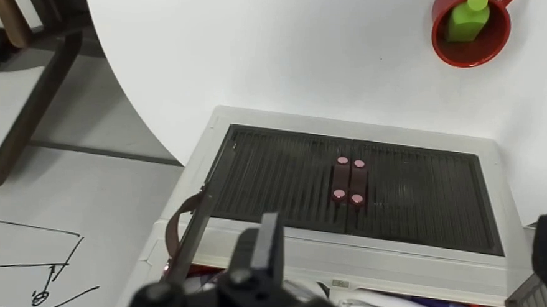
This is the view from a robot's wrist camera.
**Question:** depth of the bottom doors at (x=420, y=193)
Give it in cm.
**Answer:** 61.7 cm

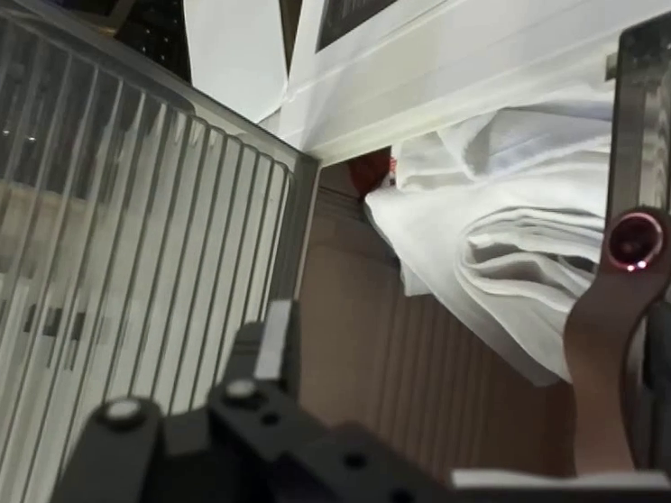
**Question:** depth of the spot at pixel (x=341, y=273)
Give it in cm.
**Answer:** 40.0 cm

